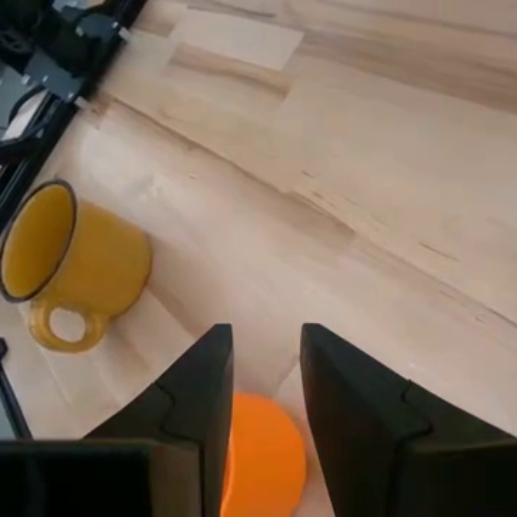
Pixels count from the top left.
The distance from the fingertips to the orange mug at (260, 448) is 16.0 centimetres.
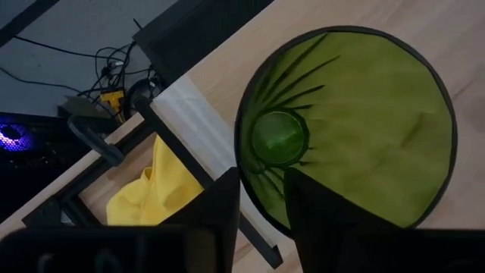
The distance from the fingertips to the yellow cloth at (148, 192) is 30.0 centimetres.
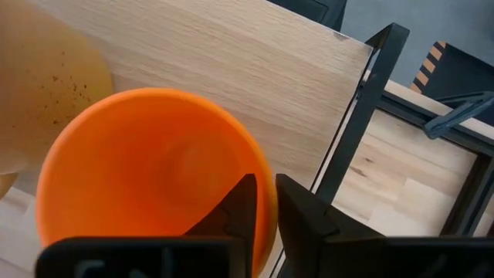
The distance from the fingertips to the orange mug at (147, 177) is 7.8 centimetres.
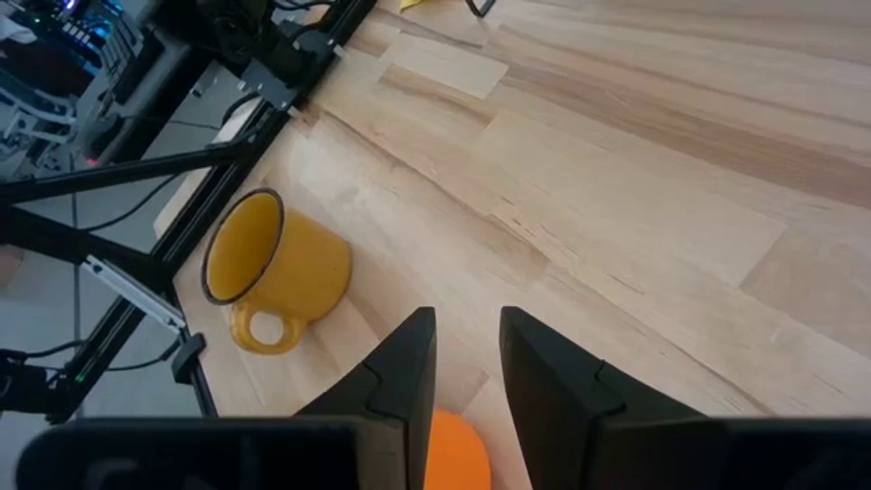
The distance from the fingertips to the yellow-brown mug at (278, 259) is 28.7 centimetres.
